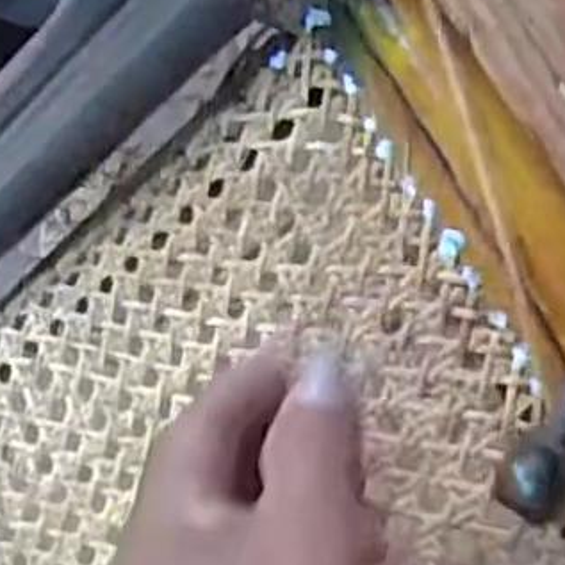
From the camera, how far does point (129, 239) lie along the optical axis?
0.373m

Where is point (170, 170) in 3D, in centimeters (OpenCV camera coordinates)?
(-3.8, -3.8, 36.9)

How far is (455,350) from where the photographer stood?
1.026 feet

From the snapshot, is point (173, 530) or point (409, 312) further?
point (409, 312)

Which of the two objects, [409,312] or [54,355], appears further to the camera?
[54,355]

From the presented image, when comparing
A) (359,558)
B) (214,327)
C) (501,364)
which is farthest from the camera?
(214,327)

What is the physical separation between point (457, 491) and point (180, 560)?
0.326 feet

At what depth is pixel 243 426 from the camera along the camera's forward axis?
0.920 feet

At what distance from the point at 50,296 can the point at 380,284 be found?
0.127 m

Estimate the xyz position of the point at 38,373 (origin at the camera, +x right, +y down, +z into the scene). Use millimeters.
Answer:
(-86, 32, 384)

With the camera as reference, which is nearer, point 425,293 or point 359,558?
point 359,558

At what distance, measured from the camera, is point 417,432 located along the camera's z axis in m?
0.315

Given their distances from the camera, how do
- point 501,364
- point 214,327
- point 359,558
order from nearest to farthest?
point 359,558 → point 501,364 → point 214,327

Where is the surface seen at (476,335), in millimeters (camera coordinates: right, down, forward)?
(56, 15, 310)

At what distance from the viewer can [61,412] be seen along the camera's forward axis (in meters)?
0.377

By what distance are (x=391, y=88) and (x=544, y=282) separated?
0.264ft

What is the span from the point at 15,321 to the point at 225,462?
150mm

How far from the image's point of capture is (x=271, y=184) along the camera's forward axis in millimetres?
348

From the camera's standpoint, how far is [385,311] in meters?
0.325

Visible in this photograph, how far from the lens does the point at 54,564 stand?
37.1cm

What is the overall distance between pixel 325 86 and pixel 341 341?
81 millimetres

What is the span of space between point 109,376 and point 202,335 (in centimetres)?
3.9

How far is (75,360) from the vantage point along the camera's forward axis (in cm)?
37.7
